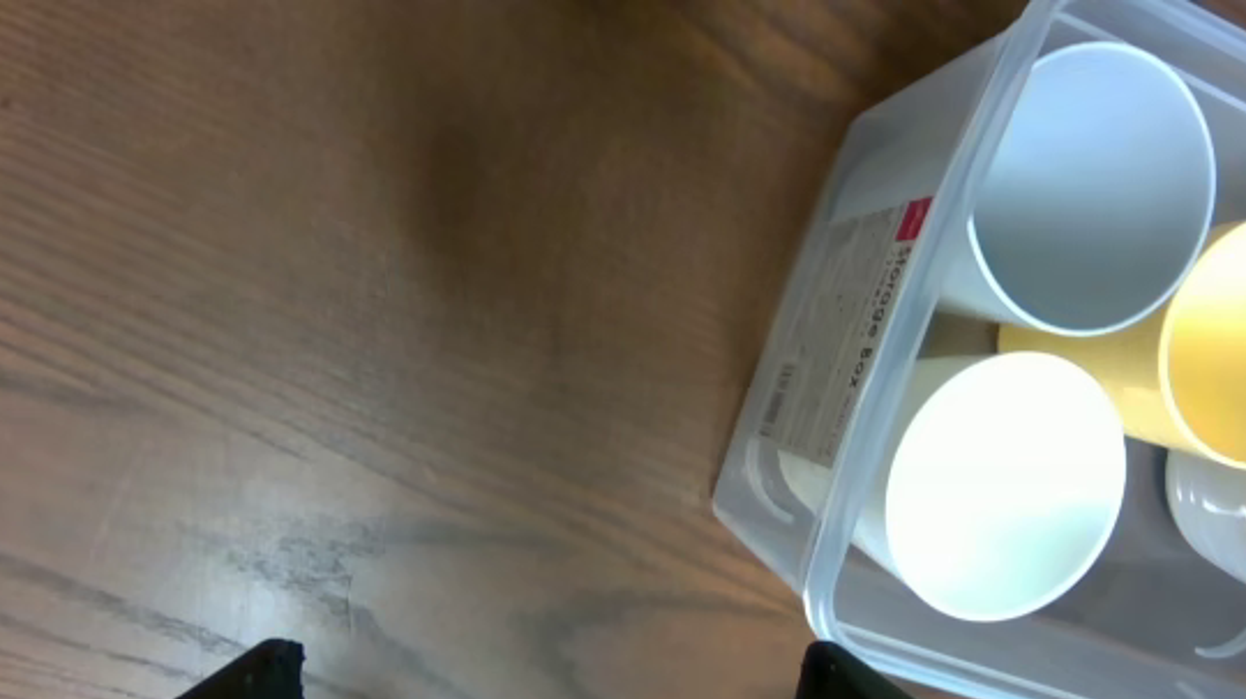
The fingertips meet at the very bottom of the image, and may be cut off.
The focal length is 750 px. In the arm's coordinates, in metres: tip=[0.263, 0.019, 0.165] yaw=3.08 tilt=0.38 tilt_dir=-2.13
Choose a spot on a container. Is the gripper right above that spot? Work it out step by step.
Container: at (1129, 626)
Spot straight below the gripper: (440, 454)
Offset right in the image ~ 0.305 m
Offset up in the image ~ -0.083 m
Image right, in the arm's axes = (cos(yaw), sin(yaw)) = (cos(3.08), sin(3.08)) = (-0.998, 0.062)
Image up, in the arm's axes = (-sin(yaw), cos(yaw)) = (-0.062, -0.998)
Move = offset right * image right + offset up * image up = 0.305 * (-0.998, 0.062) + (-0.083) * (-0.062, -0.998) = (-0.299, 0.102) m
Target = tip + move = (0.263, 0.019) + (-0.299, 0.102) = (-0.036, 0.121) m
Distance to move = sqrt((-0.299)**2 + 0.102**2) = 0.316 m
Lined up (within 0.02 m)? 0.316 >= 0.02, so no
